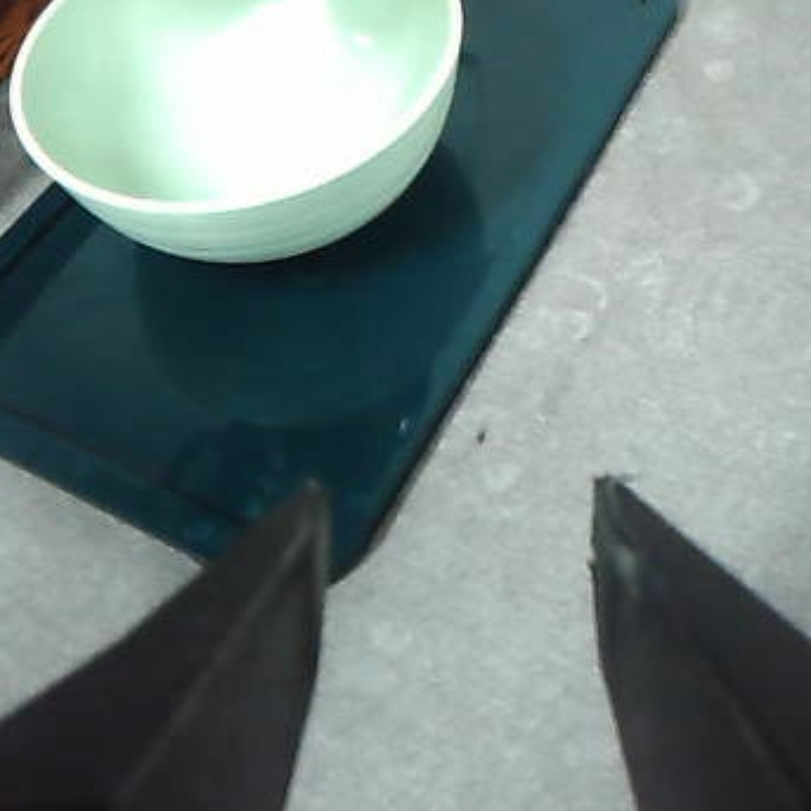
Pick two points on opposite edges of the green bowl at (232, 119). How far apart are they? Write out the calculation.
Physical span ≈ 12.4 cm
Opposite edges: (16, 131), (455, 59)
Span in the image = √((455 − 16)² + (131 − 59)²) = 445 px
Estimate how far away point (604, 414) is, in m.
0.30
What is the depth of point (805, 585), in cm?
26.7
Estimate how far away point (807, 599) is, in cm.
26.5
